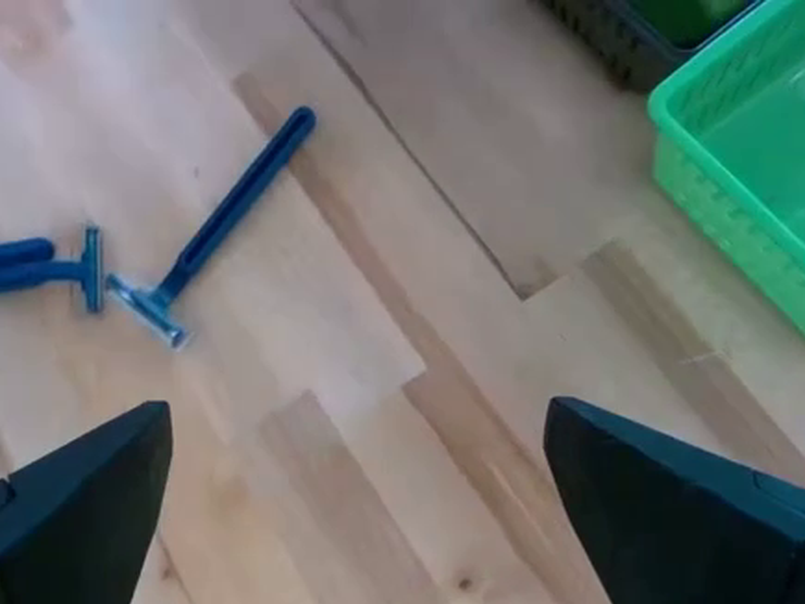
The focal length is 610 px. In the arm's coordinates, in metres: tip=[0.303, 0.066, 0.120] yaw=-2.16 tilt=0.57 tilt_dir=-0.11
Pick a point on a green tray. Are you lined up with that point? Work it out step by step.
Green tray: at (781, 112)
Where the gripper would land: (440, 427)
Offset right in the picture: about 0.126 m
Offset up in the picture: about 0.113 m
Picture right, in the arm's axes = (cos(yaw), sin(yaw)) = (cos(-2.16), sin(-2.16)) = (-0.556, -0.831)
Picture up, in the arm's axes = (-sin(yaw), cos(yaw)) = (0.831, -0.556)
Move = offset right * picture right + offset up * picture up = 0.126 * (-0.556, -0.831) + 0.113 * (0.831, -0.556) = (0.024, -0.168) m
Target = tip + move = (0.303, 0.066) + (0.024, -0.168) = (0.327, -0.102) m
Distance to move = sqrt(0.024^2 + (-0.168)^2) = 0.170 m
Lined up (within 0.02 m)? 0.170 >= 0.02, so no
